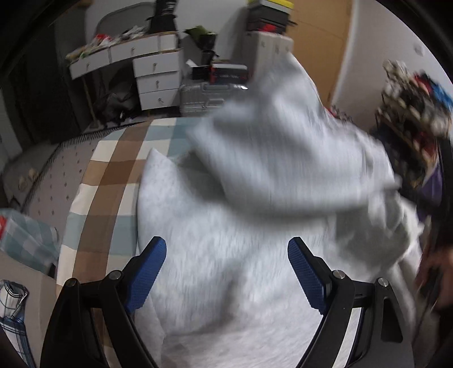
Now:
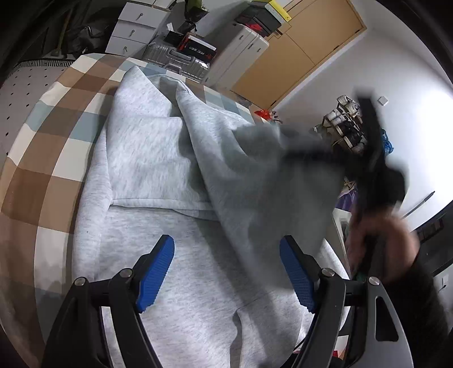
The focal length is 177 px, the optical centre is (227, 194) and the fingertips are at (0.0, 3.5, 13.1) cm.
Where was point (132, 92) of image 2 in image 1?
[159, 186]
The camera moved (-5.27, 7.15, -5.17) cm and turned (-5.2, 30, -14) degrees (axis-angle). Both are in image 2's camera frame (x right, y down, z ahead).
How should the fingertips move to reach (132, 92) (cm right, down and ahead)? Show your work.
Same point in image 1: (159, 186)
Lens distortion: too large to triangulate
Estimated depth ≈ 20.7 cm
Right of the camera ≈ -14.4 cm
Down from the camera ≈ -15.4 cm
From the fingertips = (right, down, depth) - fingertips = (-14.4, -15.4, 20.7) - (0.0, 3.5, 13.1) = (-14.4, -18.9, 7.6) cm
Between the fingers? no
